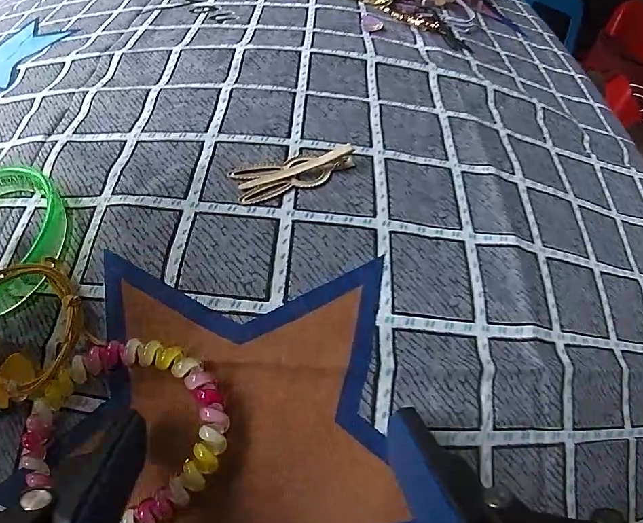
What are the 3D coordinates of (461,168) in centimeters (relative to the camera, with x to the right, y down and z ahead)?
(7.0, -4.7, 19.6)

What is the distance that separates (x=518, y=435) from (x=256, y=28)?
277mm

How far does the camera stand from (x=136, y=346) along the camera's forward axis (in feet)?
0.41

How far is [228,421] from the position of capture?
0.378ft

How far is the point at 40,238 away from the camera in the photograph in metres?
0.14

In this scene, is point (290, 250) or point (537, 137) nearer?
point (290, 250)

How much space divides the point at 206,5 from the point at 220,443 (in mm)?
307

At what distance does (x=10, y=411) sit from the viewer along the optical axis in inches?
4.28

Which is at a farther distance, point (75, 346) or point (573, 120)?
point (573, 120)

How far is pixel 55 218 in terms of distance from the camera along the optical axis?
0.15 metres

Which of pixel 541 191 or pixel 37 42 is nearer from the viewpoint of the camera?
pixel 541 191

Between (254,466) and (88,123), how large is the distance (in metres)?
0.19

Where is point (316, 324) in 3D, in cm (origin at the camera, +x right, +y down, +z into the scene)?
(-0.2, 2.1, 14.3)

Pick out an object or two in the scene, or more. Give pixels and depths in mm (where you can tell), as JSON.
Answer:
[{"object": "gold hair clip", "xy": [297, 172], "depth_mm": 176}, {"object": "green bangle", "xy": [53, 212]}, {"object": "gold wire bracelet", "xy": [26, 321]}, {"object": "brown star", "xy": [297, 362], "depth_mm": 134}]

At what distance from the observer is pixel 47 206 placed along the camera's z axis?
0.14 meters

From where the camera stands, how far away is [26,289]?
0.13 metres

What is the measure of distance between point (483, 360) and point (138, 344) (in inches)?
4.77

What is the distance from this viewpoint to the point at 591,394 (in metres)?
0.14
